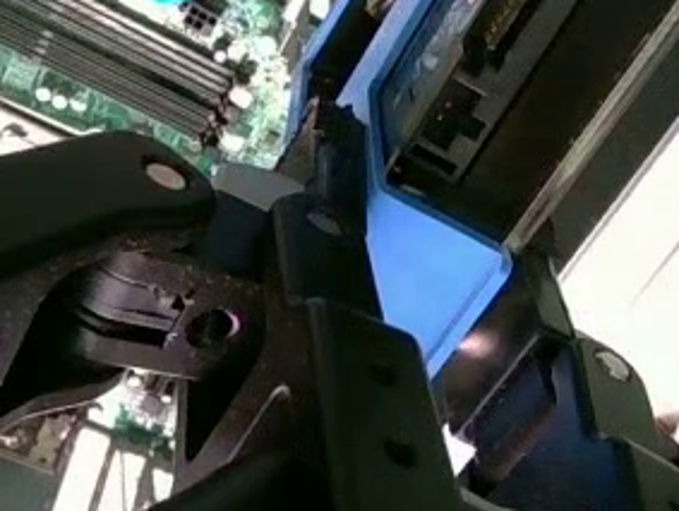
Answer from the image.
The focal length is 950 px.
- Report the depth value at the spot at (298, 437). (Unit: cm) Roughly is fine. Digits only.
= 9
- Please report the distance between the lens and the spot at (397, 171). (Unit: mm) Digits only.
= 143
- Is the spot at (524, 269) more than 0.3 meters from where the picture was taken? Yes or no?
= No
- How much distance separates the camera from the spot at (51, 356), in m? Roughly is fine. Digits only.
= 0.10
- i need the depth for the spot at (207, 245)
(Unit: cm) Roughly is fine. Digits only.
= 11
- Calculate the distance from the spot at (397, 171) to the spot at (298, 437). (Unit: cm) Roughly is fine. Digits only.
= 7
